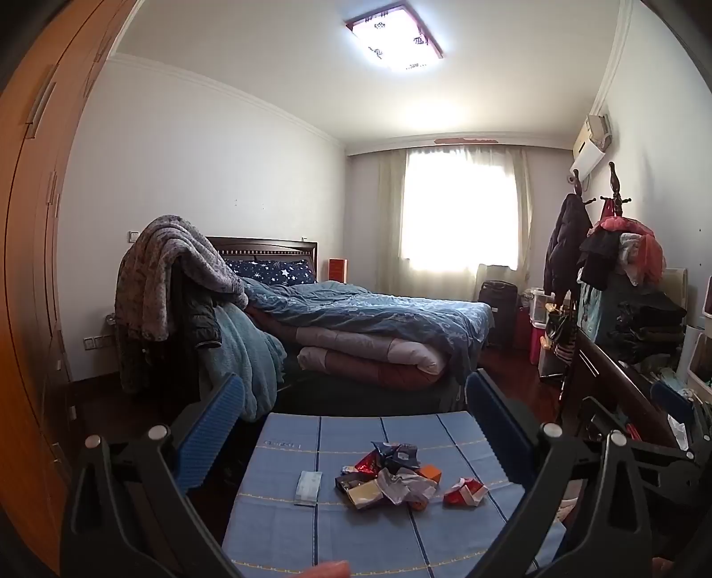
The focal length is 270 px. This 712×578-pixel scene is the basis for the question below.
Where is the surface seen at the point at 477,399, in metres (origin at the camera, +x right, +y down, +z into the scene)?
(0.049, 0.043, 0.099)

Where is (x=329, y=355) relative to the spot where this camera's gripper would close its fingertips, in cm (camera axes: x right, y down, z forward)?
(-10.5, 18.4, 85.0)

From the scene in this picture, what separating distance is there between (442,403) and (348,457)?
39.7cm

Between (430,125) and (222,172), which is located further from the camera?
(430,125)

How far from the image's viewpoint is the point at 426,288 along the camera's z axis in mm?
3393

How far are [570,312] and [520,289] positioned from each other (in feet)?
4.43

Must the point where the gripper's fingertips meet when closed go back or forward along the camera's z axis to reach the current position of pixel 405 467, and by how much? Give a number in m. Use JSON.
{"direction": "forward", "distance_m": 0.281}

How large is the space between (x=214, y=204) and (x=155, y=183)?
0.62 m

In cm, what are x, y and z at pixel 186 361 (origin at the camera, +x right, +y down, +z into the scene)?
(-50.2, 19.3, 66.9)

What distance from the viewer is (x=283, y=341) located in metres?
1.11

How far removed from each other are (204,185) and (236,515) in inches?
93.93

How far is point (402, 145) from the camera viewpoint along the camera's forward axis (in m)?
3.29

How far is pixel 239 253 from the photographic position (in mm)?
2357

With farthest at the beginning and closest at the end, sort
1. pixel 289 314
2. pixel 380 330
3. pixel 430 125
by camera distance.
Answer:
pixel 430 125 > pixel 289 314 > pixel 380 330

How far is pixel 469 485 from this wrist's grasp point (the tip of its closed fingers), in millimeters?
457

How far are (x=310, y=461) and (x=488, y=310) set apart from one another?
6.322 ft

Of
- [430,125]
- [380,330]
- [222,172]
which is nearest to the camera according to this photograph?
[380,330]

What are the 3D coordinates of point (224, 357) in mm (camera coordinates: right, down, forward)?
(-386, 180, 712)

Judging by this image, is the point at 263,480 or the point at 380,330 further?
the point at 380,330

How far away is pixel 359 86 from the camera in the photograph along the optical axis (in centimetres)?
205.4

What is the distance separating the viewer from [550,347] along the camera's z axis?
1.79 m

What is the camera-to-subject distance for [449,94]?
6.662 ft

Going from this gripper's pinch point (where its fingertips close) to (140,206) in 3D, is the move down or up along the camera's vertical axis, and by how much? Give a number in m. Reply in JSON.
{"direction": "up", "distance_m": 0.689}

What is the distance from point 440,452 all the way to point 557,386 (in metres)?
1.90

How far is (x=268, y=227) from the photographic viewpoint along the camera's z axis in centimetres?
269.7

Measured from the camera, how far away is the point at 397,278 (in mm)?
3570

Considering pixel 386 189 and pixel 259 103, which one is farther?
pixel 386 189
